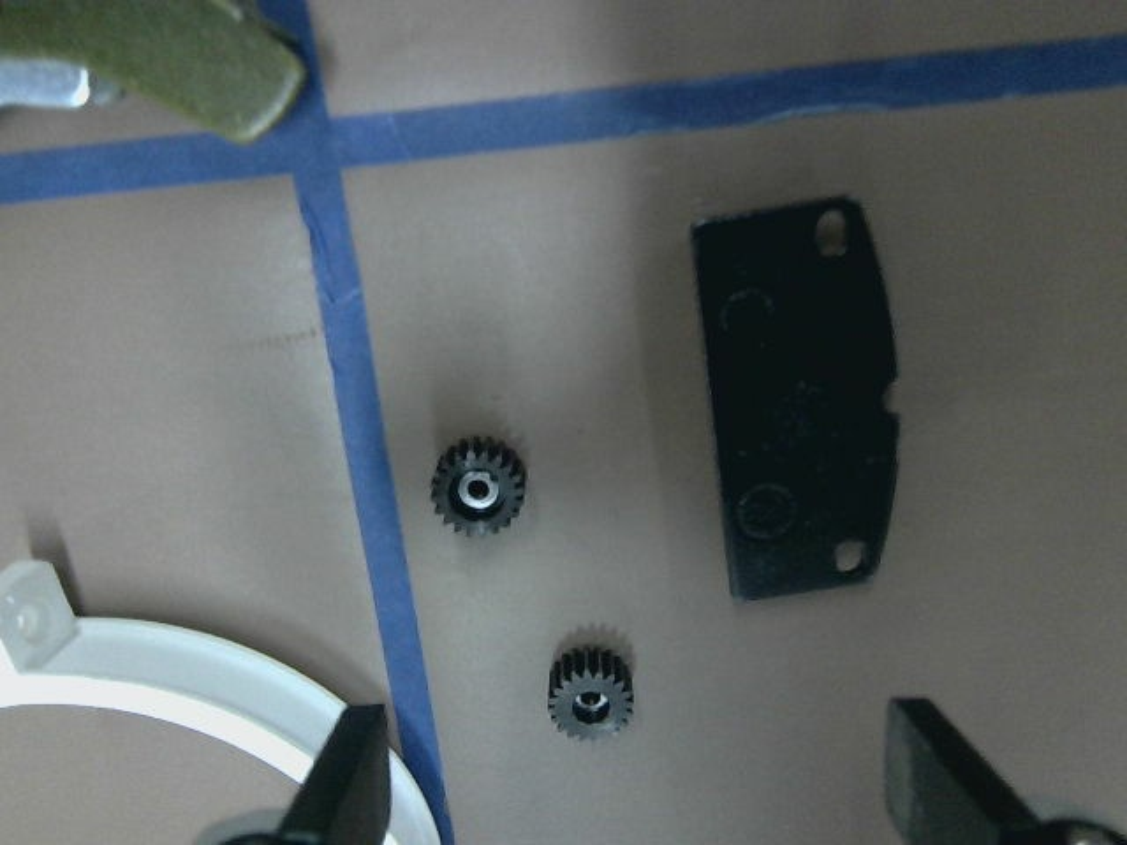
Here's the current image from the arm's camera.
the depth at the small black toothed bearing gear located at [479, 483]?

190 mm.

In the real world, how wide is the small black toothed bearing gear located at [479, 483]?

21 mm.

